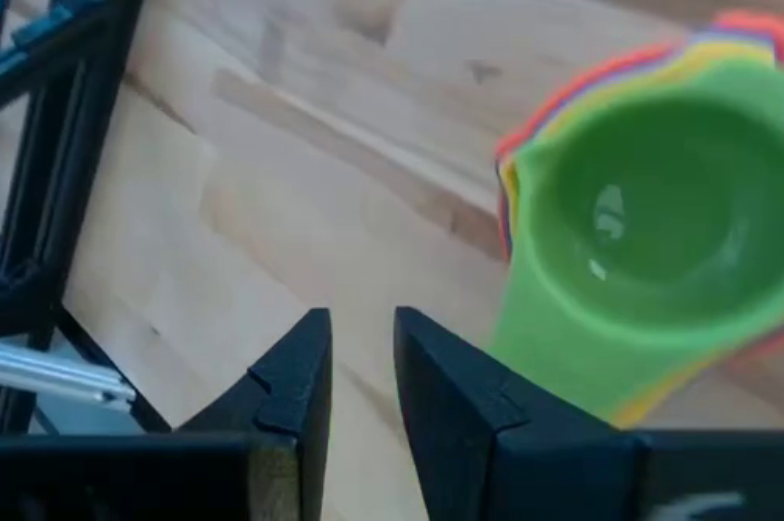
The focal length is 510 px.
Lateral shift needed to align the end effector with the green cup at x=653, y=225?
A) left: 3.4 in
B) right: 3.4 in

B)

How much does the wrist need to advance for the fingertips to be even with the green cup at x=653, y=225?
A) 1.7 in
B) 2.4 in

A)

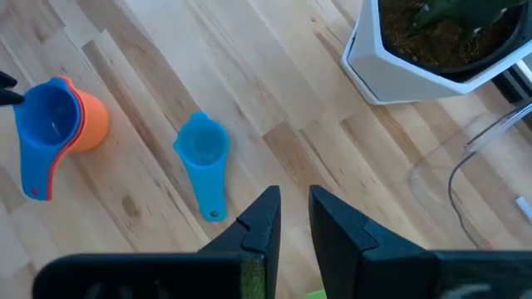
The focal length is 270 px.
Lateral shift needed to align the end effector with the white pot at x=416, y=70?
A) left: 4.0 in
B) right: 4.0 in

B)

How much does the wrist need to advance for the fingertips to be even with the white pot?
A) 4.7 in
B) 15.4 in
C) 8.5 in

A)

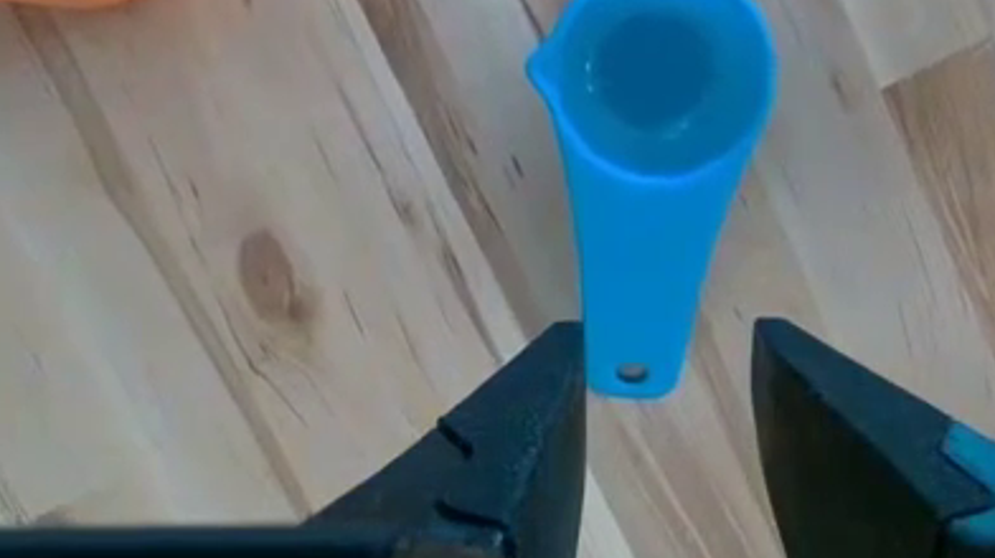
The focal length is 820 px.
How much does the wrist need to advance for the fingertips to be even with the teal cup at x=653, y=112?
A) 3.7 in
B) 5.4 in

B)

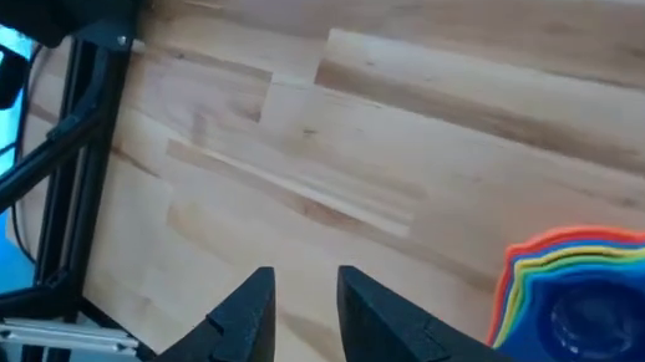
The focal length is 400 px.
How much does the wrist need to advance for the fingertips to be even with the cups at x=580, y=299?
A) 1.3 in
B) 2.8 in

B)

